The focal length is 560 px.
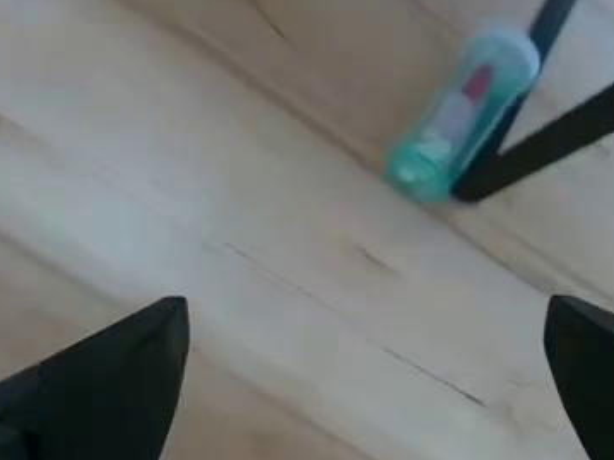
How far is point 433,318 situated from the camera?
0.18m

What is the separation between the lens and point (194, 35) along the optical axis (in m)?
0.17

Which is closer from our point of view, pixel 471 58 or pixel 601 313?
pixel 601 313

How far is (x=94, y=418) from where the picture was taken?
0.07 meters

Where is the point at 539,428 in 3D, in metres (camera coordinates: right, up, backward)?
(0.076, -0.065, -0.179)

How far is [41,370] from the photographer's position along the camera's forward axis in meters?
0.07

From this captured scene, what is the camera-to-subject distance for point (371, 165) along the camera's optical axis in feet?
0.60

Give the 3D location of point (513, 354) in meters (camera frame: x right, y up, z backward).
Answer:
(0.069, -0.041, -0.182)

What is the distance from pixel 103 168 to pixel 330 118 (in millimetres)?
72

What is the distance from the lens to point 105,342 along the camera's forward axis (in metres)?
0.08

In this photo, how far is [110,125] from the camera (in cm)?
15.9

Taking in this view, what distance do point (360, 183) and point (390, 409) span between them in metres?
0.07

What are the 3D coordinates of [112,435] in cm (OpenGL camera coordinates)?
(-2.7, -2.8, -7.6)

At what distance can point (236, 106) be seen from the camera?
0.564ft

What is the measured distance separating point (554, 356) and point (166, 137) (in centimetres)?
11.8

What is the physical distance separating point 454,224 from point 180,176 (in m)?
0.09

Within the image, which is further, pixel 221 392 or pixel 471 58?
pixel 471 58

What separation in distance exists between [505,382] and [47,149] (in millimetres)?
156

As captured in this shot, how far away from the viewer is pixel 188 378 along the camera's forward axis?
0.15 metres

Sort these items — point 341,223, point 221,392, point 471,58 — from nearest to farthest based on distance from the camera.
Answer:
1. point 221,392
2. point 341,223
3. point 471,58

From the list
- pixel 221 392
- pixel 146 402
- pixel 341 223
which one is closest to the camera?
pixel 146 402

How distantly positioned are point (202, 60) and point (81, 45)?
0.116ft

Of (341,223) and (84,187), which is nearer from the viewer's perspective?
(84,187)
